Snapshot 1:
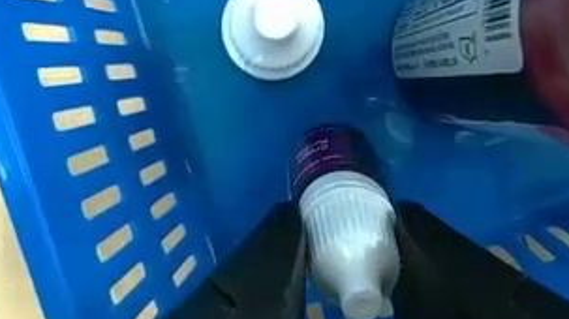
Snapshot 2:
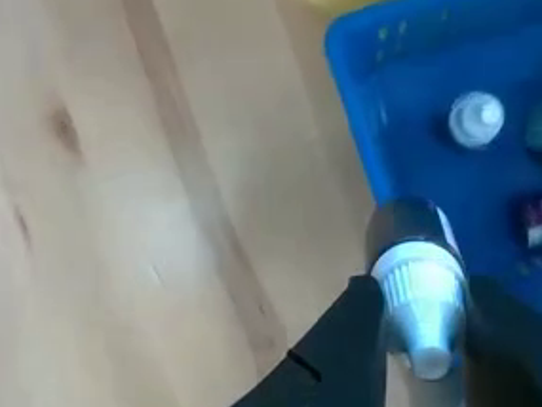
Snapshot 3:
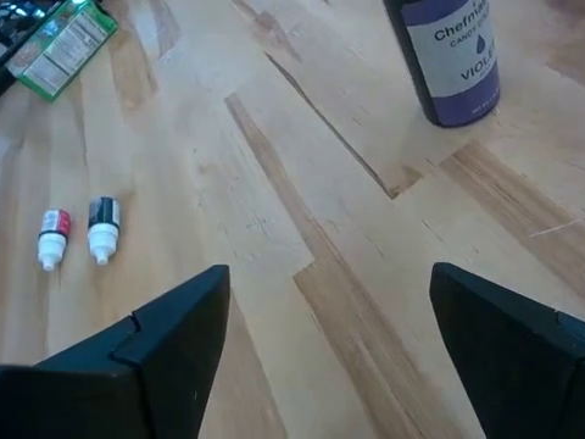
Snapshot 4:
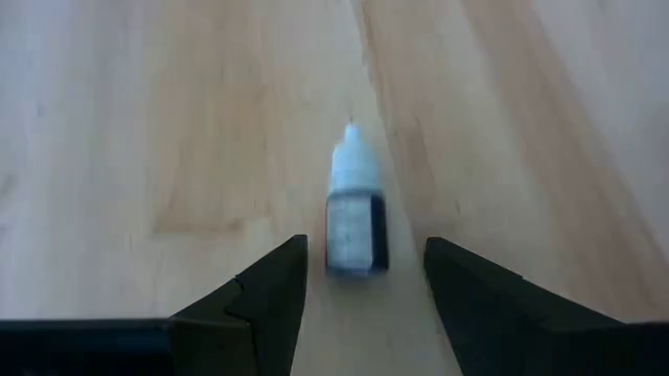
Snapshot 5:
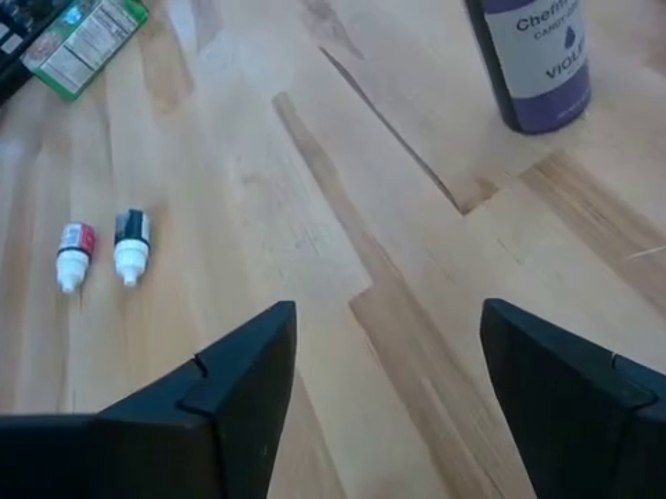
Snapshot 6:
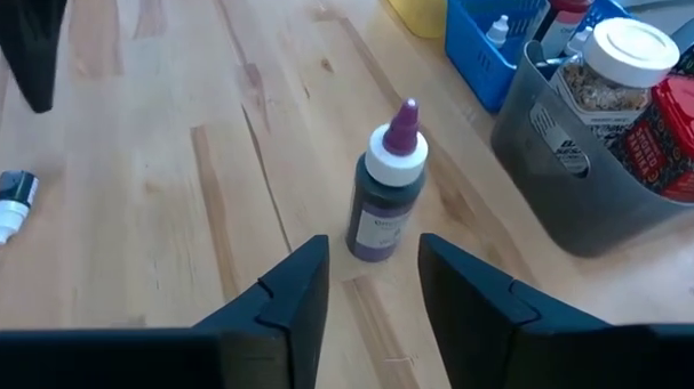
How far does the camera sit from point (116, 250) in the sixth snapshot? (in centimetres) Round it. 23 cm
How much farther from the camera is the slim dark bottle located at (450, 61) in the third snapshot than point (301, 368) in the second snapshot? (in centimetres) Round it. 7 cm
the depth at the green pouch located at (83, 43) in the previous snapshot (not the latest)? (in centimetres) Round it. 45 cm
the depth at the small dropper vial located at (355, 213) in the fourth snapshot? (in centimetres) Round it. 10 cm
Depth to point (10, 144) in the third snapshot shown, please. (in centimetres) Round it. 47 cm
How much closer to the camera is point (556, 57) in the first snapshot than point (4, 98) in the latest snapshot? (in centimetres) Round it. 23 cm
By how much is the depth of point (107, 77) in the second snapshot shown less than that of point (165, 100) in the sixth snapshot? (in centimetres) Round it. 5 cm
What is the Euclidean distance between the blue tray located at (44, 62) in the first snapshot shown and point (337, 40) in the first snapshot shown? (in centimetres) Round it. 7 cm
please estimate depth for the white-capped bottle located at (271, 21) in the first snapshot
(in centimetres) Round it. 13 cm
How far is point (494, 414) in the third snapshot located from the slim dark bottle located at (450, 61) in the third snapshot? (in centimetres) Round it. 12 cm
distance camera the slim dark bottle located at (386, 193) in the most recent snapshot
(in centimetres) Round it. 18 cm
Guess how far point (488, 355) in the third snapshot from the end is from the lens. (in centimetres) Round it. 7 cm
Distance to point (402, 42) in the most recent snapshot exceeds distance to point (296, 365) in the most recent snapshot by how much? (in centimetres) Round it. 30 cm
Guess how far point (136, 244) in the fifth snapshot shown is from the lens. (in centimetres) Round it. 26 cm
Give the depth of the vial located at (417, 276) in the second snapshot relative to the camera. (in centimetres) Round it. 10 cm
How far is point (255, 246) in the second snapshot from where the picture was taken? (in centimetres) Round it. 25 cm
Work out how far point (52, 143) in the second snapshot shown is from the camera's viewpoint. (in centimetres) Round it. 25 cm
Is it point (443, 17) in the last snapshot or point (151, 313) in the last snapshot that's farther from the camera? Point (443, 17) in the last snapshot
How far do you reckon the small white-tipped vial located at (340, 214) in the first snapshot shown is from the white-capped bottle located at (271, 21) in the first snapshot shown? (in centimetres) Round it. 5 cm
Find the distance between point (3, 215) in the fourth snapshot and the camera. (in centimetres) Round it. 13 cm
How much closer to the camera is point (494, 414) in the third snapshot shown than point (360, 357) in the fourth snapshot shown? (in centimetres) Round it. 3 cm
